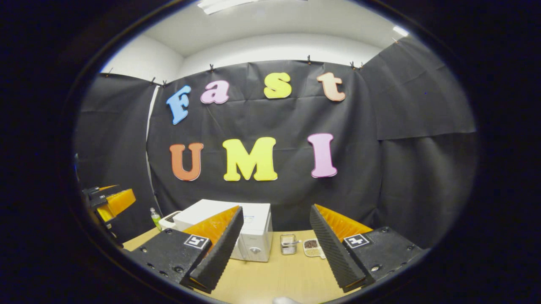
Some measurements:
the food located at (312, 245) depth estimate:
0.51 metres.
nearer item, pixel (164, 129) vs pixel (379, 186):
Pixel (379, 186).
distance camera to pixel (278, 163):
0.82 metres.
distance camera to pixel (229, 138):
0.84 metres.
